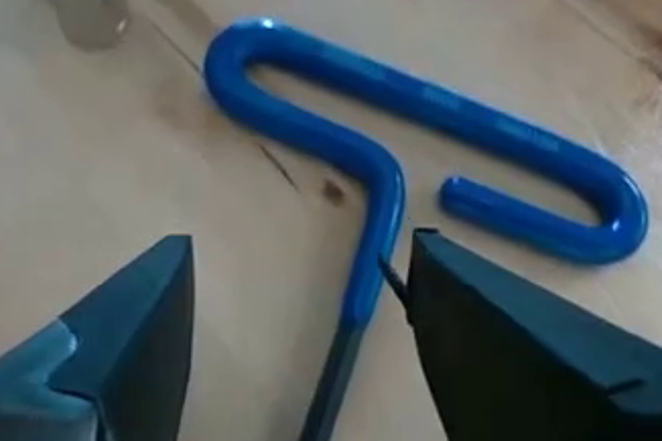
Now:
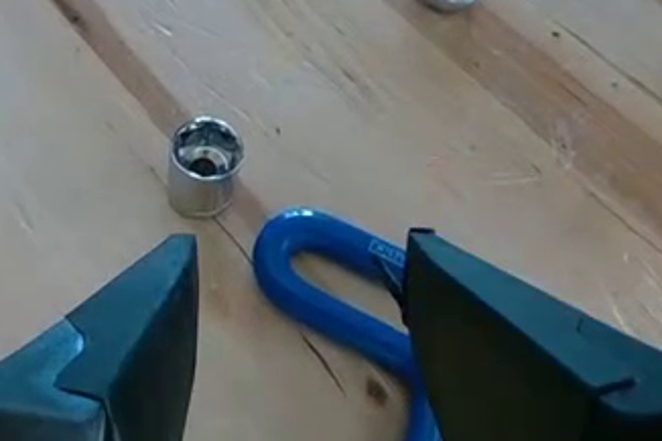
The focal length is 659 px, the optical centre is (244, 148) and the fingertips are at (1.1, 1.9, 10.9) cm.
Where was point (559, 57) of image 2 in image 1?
out of view
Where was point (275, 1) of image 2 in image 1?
out of view
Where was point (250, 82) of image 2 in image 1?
out of view
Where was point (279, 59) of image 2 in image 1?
out of view
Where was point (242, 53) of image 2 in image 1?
out of view
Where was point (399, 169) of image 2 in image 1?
out of view
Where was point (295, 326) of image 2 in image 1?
[249, 132]
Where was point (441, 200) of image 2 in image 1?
[399, 9]
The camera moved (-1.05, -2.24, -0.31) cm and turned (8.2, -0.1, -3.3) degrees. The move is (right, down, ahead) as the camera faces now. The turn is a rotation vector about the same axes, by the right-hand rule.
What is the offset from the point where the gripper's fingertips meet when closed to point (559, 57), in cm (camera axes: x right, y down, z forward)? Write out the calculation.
In image 1: out of view, so can't triangulate
Depth ~ 20.9 cm
Right of the camera = (x - centre x) * depth / focal length = (559 - 244) * 20.9 / 659 = 10.0 cm
Down from the camera = (y - centre y) * depth / focal length = (57 - 148) * 20.9 / 659 = -2.9 cm
From the fingertips = (right, down, depth) - fingertips = (10.0, -2.9, 20.9) - (1.1, 1.9, 10.9) = (8.9, -4.8, 10.0) cm
Would the fingertips close on that exact spot? no
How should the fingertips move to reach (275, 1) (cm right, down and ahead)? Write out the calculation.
In image 1: out of view, so can't triangulate
Depth ~ 20.6 cm
Right of the camera = (x - centre x) * depth / focal length = (275 - 244) * 20.6 / 659 = 1.0 cm
Down from the camera = (y - centre y) * depth / focal length = (1 - 148) * 20.6 / 659 = -4.6 cm
From the fingertips = (right, down, depth) - fingertips = (1.0, -4.6, 20.6) - (1.1, 1.9, 10.9) = (-0.1, -6.5, 9.7) cm
Would the fingertips close on that exact spot? no
